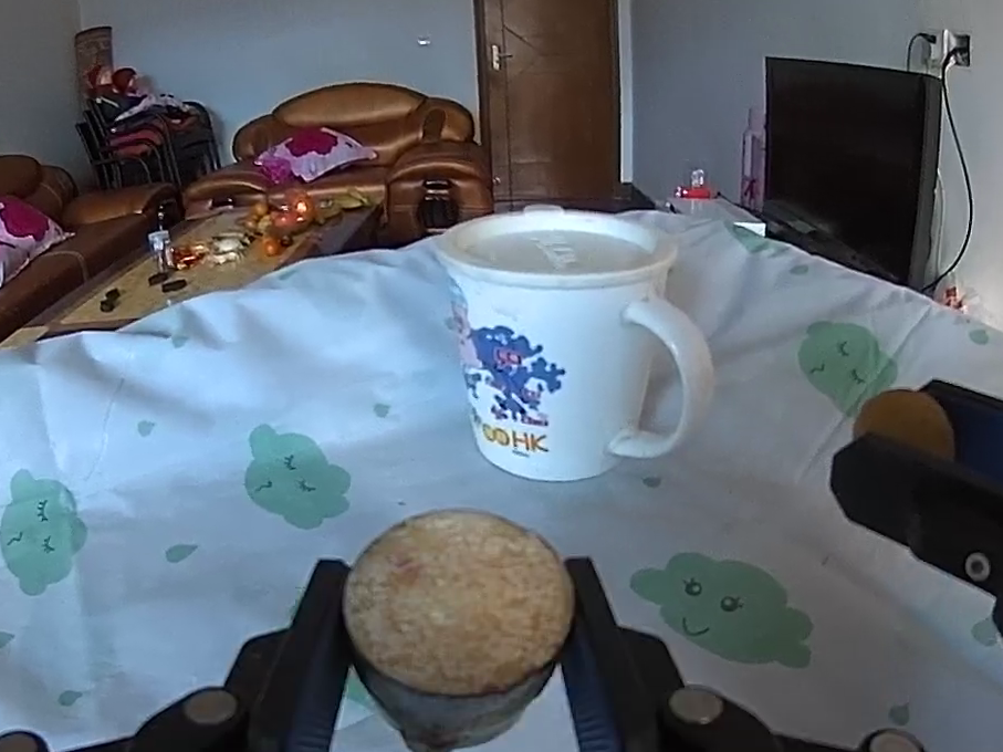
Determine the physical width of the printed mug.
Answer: 91 mm
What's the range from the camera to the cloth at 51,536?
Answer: 257 mm
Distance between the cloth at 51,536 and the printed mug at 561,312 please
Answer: 235 mm
